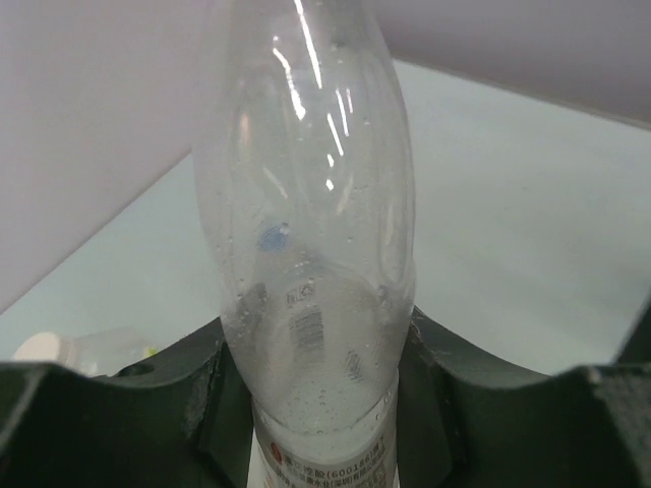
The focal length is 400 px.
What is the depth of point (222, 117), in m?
0.63
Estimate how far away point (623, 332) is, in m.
0.40
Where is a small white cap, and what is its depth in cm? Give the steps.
Position in the image: (46, 346)
Edge pixels: (21, 345), (70, 349)
Size in the image = sqrt((70 - 21)**2 + (349 - 345)**2) = 49 px
Real size ~ 3.5 cm
Depth = focal length * real size / size in the image = 400 * 3.5 / 49 = 28.6 cm
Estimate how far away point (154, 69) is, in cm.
62.2
